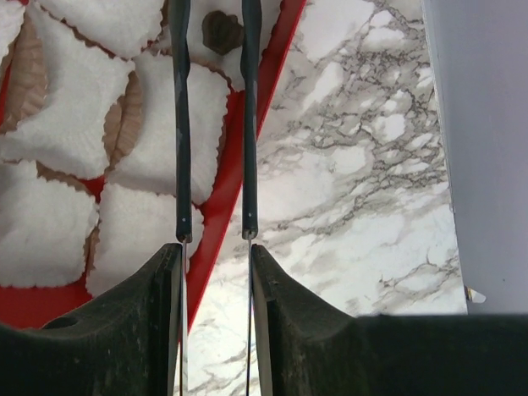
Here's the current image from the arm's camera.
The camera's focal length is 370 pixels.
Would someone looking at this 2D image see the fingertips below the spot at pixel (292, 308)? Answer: no
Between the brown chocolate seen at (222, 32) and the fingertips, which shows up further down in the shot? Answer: the fingertips
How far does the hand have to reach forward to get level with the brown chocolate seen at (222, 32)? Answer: 14.0 centimeters
